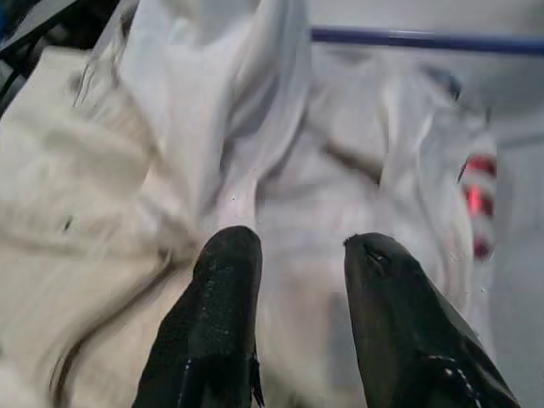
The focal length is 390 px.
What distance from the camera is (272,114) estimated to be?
0.539 feet

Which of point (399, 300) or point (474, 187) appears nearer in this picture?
point (399, 300)

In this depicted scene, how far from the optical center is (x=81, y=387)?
0.181 meters

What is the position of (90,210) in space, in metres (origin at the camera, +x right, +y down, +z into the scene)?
(-0.126, 0.005, 0.267)

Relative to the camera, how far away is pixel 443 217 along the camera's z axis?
16.2 cm

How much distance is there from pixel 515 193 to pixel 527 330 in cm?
7.0

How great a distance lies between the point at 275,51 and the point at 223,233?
9.0cm

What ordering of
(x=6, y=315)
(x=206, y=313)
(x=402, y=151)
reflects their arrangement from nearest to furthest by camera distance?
(x=206, y=313), (x=402, y=151), (x=6, y=315)

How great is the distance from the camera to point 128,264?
0.224 metres

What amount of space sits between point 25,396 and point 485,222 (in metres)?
0.246

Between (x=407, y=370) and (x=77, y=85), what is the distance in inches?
12.26

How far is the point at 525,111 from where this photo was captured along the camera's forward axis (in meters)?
0.219

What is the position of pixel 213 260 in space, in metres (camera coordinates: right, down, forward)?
(-0.012, 0.012, 0.080)

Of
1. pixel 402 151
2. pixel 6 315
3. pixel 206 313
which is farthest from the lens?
pixel 6 315

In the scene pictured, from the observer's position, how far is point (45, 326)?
0.205 meters

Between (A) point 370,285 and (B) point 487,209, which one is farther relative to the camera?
(B) point 487,209

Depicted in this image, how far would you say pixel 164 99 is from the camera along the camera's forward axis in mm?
178

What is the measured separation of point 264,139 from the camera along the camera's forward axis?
16.2 centimetres

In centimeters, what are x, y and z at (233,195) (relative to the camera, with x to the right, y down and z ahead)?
(-1.5, -0.3, 15.5)

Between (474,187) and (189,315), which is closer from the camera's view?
(189,315)

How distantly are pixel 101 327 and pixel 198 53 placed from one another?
0.145 m

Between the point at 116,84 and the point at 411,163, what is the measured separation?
235mm

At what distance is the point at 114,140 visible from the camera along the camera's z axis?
276mm
